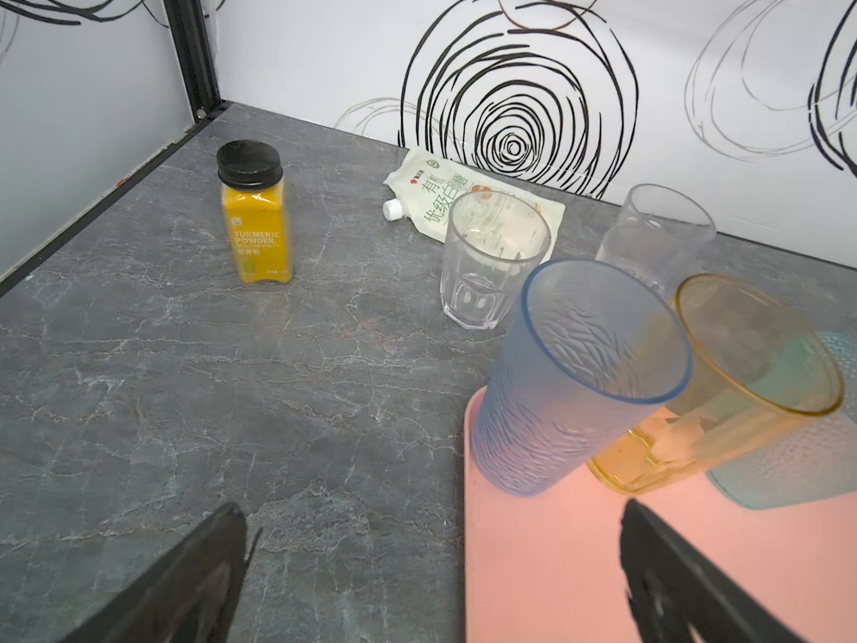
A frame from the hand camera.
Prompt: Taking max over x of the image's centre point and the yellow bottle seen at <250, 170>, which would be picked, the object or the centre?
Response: the centre

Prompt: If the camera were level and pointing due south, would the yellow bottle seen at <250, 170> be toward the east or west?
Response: east

